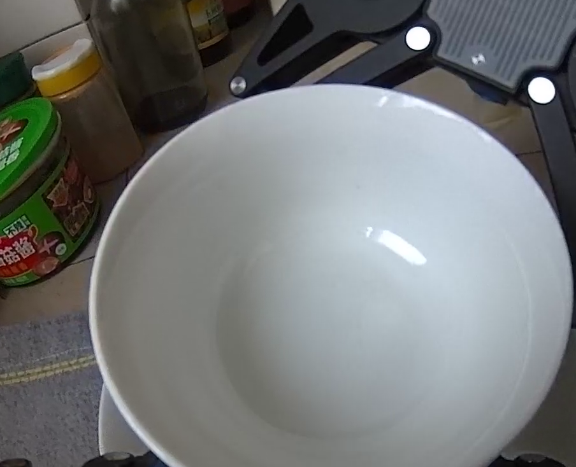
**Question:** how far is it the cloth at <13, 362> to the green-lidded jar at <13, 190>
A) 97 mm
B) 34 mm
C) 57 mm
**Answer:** A

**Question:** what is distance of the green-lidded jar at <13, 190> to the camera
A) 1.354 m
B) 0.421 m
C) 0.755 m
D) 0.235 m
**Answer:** D

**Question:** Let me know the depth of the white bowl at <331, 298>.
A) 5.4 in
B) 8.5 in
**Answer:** A

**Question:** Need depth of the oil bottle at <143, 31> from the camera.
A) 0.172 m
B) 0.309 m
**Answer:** B

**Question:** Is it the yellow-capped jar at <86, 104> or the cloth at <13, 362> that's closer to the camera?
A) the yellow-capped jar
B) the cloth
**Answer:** B

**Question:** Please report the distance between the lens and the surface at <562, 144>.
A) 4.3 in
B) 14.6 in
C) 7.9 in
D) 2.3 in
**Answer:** A

